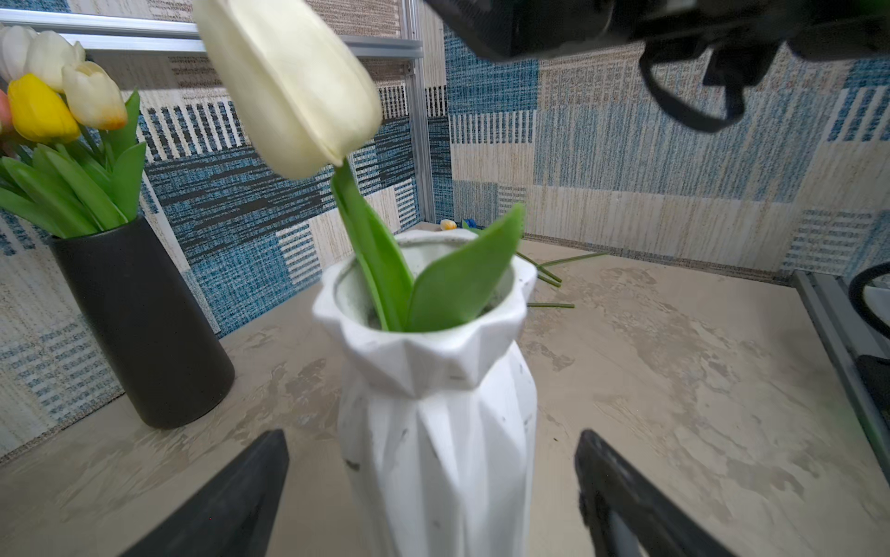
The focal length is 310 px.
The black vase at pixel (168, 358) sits 0.332 m from the camera.
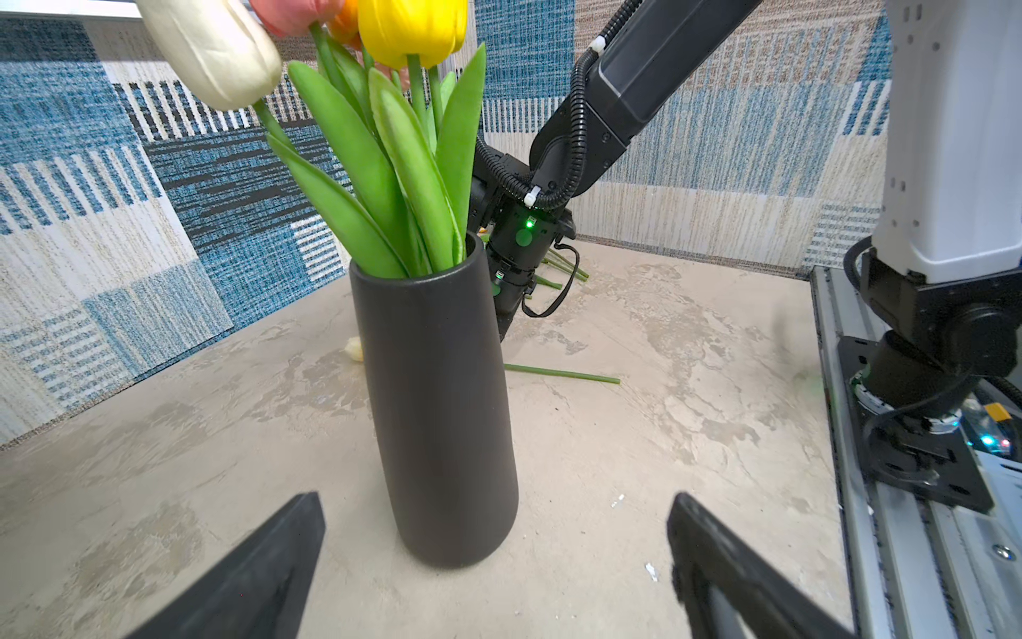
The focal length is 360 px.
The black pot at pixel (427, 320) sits 0.169 m from the camera.
